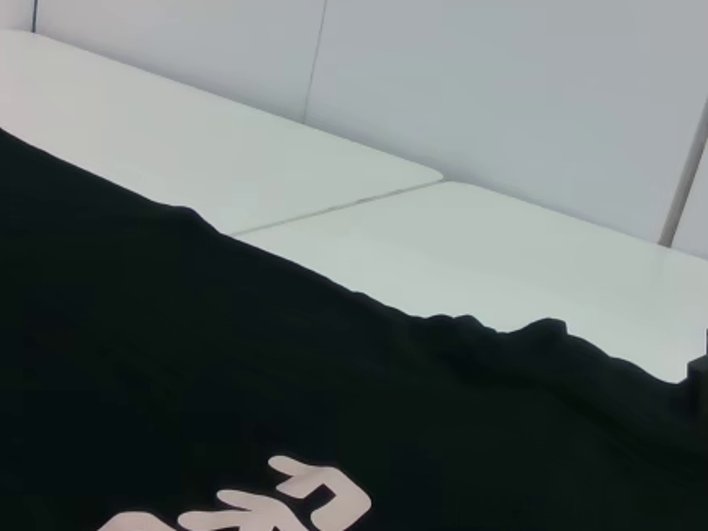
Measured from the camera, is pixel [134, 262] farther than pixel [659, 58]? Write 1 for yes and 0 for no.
0
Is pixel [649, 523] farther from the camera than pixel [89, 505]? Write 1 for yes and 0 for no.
1
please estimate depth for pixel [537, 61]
Roughly 86.9 cm.
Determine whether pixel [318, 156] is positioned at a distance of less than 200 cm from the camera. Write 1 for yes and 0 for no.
1
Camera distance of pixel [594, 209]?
Roughly 87.9 cm.
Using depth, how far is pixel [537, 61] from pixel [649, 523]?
Roughly 53.9 cm.
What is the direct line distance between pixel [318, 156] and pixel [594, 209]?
Roughly 24.7 cm.
